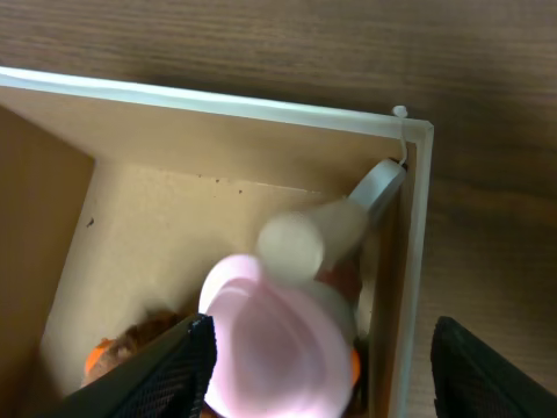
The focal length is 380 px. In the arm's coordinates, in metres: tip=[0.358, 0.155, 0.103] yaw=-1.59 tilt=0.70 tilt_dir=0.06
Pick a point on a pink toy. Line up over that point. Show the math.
Pink toy: at (282, 376)
Spot straight below the gripper: (323, 339)
Gap right in the image ≈ -0.012 m
Gap up in the image ≈ -0.011 m
Image right, in the arm's axes = (cos(yaw), sin(yaw)) = (cos(-1.59), sin(-1.59)) = (-0.019, -1.000)
Image up, in the arm's axes = (-sin(yaw), cos(yaw)) = (1.000, -0.019)
Move = gap right * image right + gap up * image up = -0.012 * (-0.019, -1.000) + (-0.011) * (1.000, -0.019) = (-0.011, 0.012) m
Target = tip + move = (0.358, 0.155) + (-0.011, 0.012) = (0.347, 0.167) m
Distance to move = sqrt((-0.011)^2 + 0.012^2) = 0.016 m
Lined up before moving (within 0.02 m)? 0.016 < 0.02, so yes
